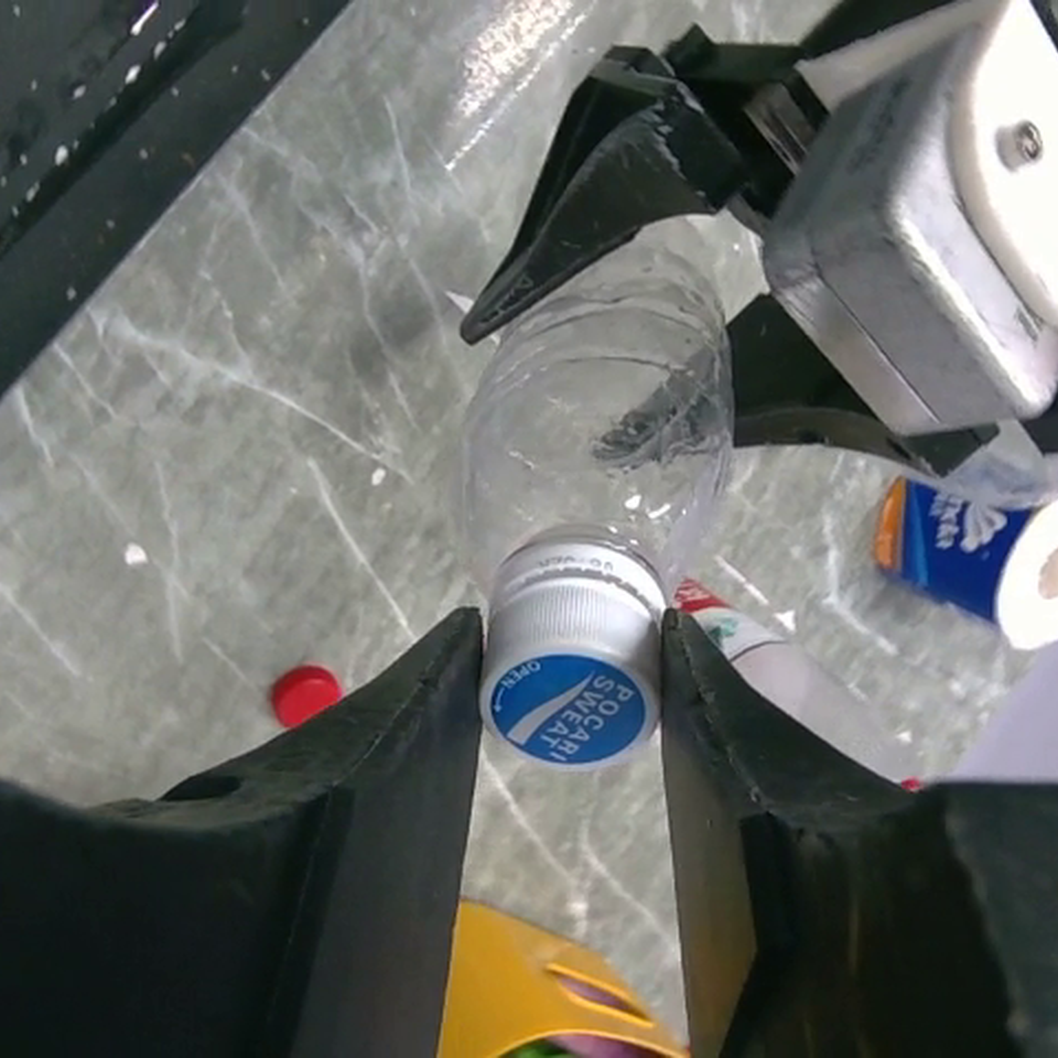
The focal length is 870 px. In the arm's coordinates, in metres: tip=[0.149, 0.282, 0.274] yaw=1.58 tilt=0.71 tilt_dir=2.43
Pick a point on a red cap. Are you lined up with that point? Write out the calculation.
Red cap: pixel (307, 688)
Spot straight below the gripper: (569, 631)
Offset right in the image ≈ -0.012 m
Offset up in the image ≈ -0.146 m
Image right, in the arm's axes = (cos(yaw), sin(yaw)) = (cos(1.58), sin(1.58)) = (-0.009, 1.000)
Image up, in the arm's axes = (-sin(yaw), cos(yaw)) = (-1.000, -0.009)
Move = offset right * image right + offset up * image up = -0.012 * (-0.009, 1.000) + (-0.146) * (-1.000, -0.009) = (0.146, -0.011) m
New position = tip + move = (0.149, 0.282) + (0.146, -0.011) = (0.295, 0.271) m
Distance to move = sqrt(0.146^2 + (-0.011)^2) = 0.146 m
Lined up (within 0.02 m)? 0.146 >= 0.02, so no
